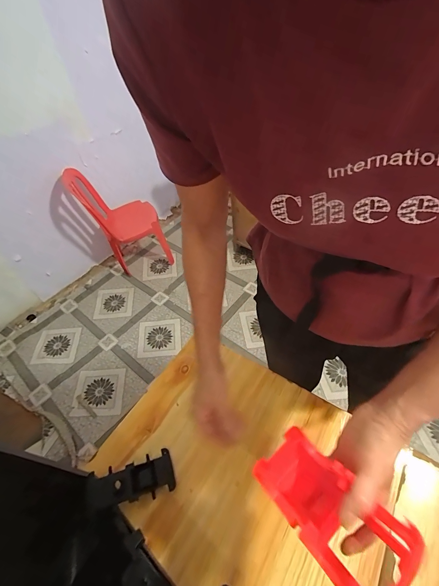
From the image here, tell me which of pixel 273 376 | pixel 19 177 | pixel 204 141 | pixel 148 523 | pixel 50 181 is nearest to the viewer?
pixel 204 141

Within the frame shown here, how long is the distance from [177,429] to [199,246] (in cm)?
40.6

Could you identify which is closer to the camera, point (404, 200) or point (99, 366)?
point (404, 200)

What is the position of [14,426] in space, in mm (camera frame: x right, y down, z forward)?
(-904, 587, 1174)

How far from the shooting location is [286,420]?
0.56m

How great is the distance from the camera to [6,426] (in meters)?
1.16

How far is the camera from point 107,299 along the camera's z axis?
1.57 m

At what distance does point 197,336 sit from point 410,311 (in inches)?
11.07

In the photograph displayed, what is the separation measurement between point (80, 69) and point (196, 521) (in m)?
1.87

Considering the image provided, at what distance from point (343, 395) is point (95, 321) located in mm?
1281

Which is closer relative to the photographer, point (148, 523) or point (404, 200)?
point (404, 200)

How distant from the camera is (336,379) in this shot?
1.13 meters

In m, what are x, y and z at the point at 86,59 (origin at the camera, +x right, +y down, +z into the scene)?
(-0.672, -1.177, 1.344)

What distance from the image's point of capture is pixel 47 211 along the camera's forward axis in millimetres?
1475

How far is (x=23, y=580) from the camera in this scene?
1.169ft

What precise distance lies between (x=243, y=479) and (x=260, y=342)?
81.5cm

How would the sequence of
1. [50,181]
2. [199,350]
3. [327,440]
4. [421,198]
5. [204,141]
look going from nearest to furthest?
[421,198] → [204,141] → [199,350] → [327,440] → [50,181]

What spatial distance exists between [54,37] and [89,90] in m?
0.22

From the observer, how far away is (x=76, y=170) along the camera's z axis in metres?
1.37

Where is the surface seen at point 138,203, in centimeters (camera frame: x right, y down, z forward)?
(-48.8, -54.2, 160.8)

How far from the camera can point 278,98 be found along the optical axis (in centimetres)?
16.1

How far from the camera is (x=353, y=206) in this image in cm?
19.9

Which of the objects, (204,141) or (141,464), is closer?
(204,141)
